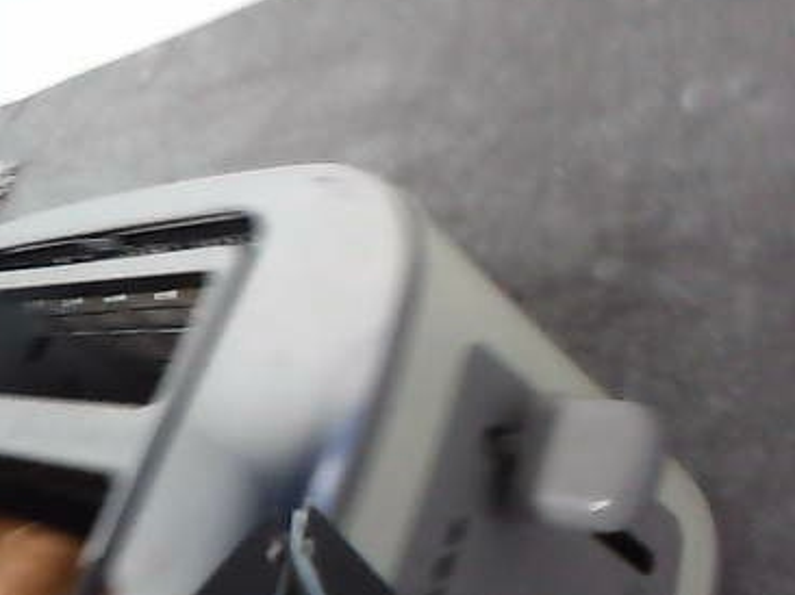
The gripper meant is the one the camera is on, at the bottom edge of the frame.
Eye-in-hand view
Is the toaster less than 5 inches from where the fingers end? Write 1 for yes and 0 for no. 1
